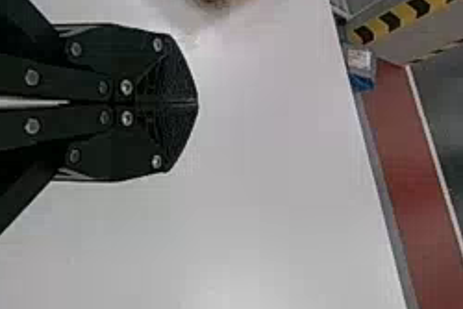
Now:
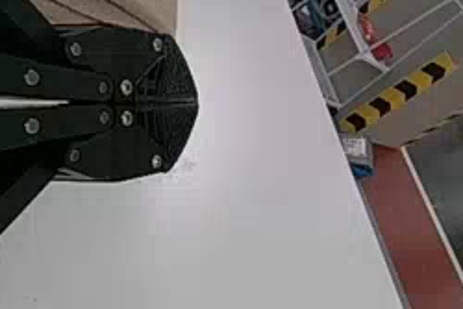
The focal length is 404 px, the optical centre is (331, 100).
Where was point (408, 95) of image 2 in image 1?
[420, 13]
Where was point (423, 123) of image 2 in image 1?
[431, 43]
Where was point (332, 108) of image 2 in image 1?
[341, 18]
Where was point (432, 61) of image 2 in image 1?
out of view
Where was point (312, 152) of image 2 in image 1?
[311, 52]
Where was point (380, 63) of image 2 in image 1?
out of view
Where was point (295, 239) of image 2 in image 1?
[287, 127]
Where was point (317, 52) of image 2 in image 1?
out of view
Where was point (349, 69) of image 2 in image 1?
out of view
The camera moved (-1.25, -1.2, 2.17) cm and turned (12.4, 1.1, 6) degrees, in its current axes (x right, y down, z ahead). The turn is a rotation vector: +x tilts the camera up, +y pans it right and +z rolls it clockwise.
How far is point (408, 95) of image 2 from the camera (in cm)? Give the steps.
In image 1: (420, 13)
Lens distortion: small
Without the rotation = (420, 13) rotated by (-12.4, -1.1, -6) degrees = (405, 94)
Parallax in x = 405 - 408 = -3 px, too small to triangulate
Depth: about 236.5 cm
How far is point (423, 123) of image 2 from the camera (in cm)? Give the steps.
In image 1: (431, 43)
Lens distortion: small
Without the rotation = (431, 43) rotated by (-12.4, -1.1, -6) degrees = (420, 121)
Parallax in x = 420 - 423 = -3 px, too small to triangulate
Depth: about 285.1 cm
